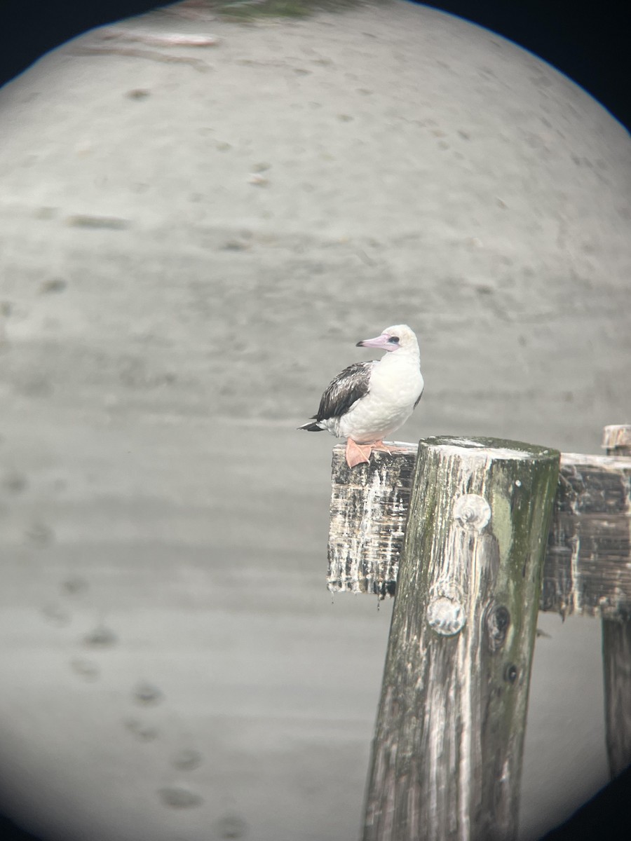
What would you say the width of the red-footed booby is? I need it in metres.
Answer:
0.22 m
